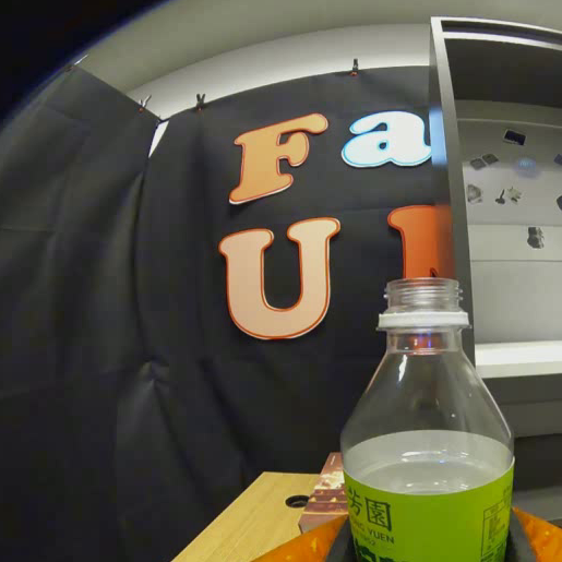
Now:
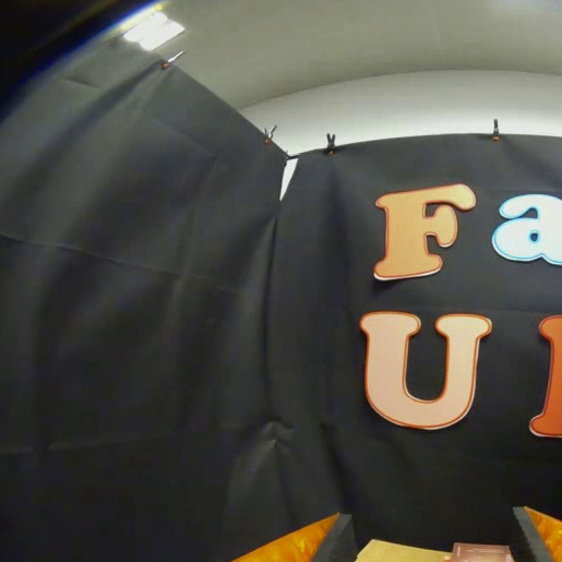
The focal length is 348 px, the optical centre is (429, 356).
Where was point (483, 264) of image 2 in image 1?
[333, 175]
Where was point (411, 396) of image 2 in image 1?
[271, 306]
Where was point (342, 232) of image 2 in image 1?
[204, 173]
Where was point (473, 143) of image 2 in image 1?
[330, 80]
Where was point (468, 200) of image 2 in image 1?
[321, 125]
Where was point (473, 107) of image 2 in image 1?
[337, 55]
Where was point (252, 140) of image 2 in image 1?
[128, 110]
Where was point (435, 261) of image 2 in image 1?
[287, 179]
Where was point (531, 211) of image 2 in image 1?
[381, 125]
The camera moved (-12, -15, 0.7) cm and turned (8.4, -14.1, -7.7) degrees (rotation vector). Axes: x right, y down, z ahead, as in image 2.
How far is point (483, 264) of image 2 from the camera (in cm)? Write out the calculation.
In image 1: (333, 175)
Lens distortion: too large to triangulate
Depth ≈ 78.4 cm
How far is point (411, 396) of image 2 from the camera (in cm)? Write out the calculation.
In image 1: (271, 306)
Lens distortion: too large to triangulate
Depth ≈ 81.1 cm
